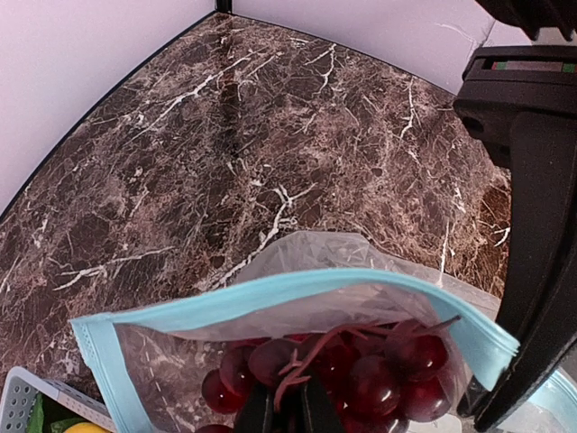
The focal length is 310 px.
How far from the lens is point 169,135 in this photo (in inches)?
16.59

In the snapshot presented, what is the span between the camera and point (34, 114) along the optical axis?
0.35 metres

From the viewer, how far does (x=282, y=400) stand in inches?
2.98

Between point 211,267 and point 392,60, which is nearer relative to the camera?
point 211,267

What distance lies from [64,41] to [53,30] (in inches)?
1.20

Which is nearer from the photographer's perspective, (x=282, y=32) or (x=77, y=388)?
(x=77, y=388)

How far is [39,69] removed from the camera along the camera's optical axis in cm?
32.5

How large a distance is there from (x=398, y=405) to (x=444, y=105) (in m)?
0.58

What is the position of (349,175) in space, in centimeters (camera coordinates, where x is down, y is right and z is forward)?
(-5.7, 9.3, 41.1)

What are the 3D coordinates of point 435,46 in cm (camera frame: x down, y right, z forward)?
(-36.2, 32.6, 53.0)

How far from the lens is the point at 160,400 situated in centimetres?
26.6

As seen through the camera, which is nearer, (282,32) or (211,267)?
(211,267)

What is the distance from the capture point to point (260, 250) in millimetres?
353

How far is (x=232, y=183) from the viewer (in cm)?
39.2

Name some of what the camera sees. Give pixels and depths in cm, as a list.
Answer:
- grapes [378,384]: 8.1 cm

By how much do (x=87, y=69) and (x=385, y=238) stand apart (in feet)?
1.77

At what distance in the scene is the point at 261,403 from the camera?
7.0cm
